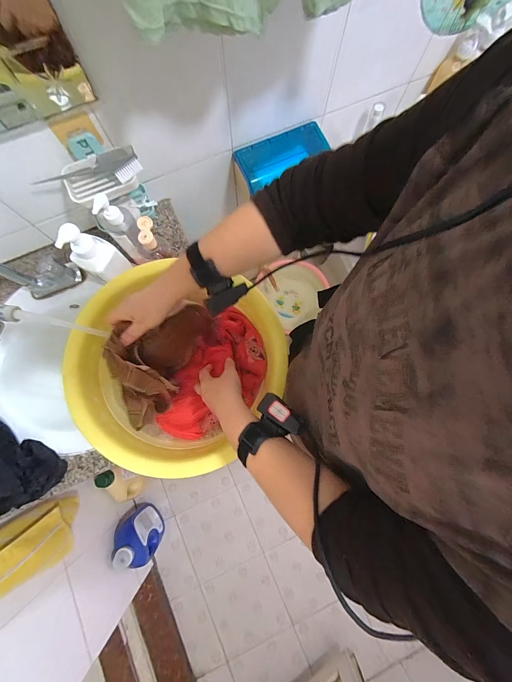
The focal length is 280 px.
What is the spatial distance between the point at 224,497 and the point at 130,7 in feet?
4.881

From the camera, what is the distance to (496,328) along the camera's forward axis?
0.563ft

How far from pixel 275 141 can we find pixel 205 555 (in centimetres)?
160.5

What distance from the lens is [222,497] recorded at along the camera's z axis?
4.314 feet

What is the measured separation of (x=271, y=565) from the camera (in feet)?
4.191

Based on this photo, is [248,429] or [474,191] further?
[248,429]

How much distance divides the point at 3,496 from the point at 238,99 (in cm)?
95.0

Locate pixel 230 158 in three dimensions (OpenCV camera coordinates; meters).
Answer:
(-0.066, -0.475, 0.739)

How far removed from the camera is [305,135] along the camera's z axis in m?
0.724

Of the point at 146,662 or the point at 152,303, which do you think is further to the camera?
the point at 146,662

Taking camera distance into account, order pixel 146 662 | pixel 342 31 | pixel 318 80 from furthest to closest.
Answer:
pixel 146 662 > pixel 318 80 > pixel 342 31

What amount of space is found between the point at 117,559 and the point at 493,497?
1.191 meters

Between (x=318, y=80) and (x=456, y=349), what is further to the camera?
(x=318, y=80)

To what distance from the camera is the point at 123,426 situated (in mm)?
526

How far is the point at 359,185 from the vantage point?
0.988ft

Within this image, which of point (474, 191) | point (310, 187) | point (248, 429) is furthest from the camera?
point (248, 429)

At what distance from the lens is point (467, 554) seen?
0.558ft

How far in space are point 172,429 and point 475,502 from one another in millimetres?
495

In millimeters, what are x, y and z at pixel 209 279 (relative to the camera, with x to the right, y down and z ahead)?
(-68, -92, 423)

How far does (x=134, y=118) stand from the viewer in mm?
553

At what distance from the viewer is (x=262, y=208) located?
36.0 centimetres

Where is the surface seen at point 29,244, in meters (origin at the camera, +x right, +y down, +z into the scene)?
(-0.569, -0.242, 0.714)

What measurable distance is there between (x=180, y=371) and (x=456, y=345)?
1.583ft
